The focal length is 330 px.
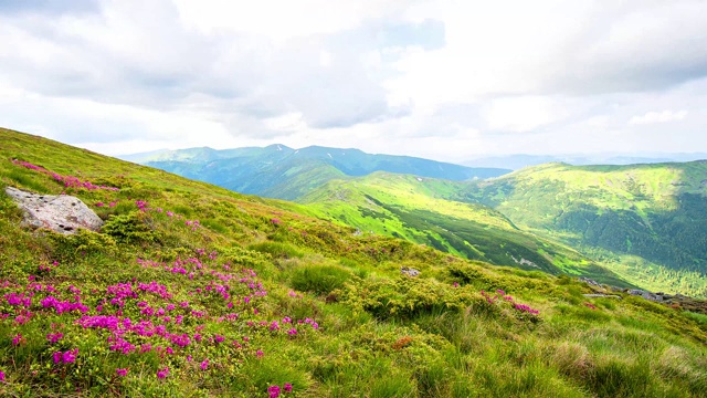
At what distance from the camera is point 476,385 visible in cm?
548

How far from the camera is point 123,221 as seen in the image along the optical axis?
1075cm

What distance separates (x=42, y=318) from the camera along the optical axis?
496 cm

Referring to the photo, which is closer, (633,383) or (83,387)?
(83,387)

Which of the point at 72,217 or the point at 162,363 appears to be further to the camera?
the point at 72,217

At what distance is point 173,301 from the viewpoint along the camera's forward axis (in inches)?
271

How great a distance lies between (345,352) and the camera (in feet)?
19.9

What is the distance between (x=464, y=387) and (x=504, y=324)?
15.5 ft

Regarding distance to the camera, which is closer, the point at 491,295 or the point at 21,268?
the point at 21,268

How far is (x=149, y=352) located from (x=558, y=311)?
14291mm

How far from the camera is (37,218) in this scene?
9242 millimetres

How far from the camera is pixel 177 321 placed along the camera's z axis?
6043 millimetres

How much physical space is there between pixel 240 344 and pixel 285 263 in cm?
608

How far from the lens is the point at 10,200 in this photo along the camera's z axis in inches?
376

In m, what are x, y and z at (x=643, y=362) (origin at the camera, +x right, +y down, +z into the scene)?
(5.73, 3.22, 6.51)

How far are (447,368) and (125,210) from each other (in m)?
12.9

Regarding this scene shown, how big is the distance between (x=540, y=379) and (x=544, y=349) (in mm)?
1842

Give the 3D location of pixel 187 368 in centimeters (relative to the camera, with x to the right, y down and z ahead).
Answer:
(-244, 249, 483)

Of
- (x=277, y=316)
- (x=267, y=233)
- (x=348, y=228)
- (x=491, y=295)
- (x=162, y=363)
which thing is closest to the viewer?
(x=162, y=363)

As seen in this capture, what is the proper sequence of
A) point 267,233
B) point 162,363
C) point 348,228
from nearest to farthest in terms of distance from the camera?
point 162,363, point 267,233, point 348,228

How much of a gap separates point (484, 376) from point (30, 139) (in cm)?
10961

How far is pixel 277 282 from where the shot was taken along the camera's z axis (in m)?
9.95

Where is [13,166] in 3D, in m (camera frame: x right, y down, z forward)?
(-15.69, -1.51, 15.21)
